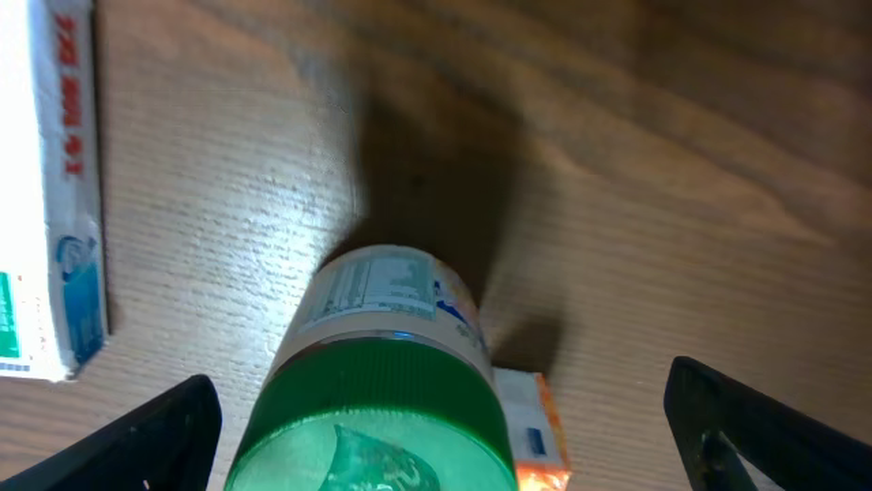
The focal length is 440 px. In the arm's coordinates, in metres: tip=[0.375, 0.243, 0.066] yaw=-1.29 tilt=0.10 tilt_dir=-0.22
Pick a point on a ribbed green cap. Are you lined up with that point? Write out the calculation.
Ribbed green cap: pixel (376, 415)
Where the gripper would land: (431, 406)
Error right in the picture ~ -0.012 m
Error up in the picture ~ 0.003 m
Picture right, in the arm's axes = (cos(yaw), sin(yaw)) = (cos(-1.29), sin(-1.29)) = (0.277, -0.961)
Picture up, in the arm's axes = (-sin(yaw), cos(yaw)) = (0.961, 0.277)
Move = error right * picture right + error up * picture up = -0.012 * (0.277, -0.961) + 0.003 * (0.961, 0.277) = (0.000, 0.012) m
Target = tip + move = (0.375, 0.243) + (0.000, 0.012) = (0.375, 0.255) m
Distance to move = sqrt(0.000**2 + 0.012**2) = 0.012 m
Lined up (within 0.02 m)? 0.012 < 0.02, so yes
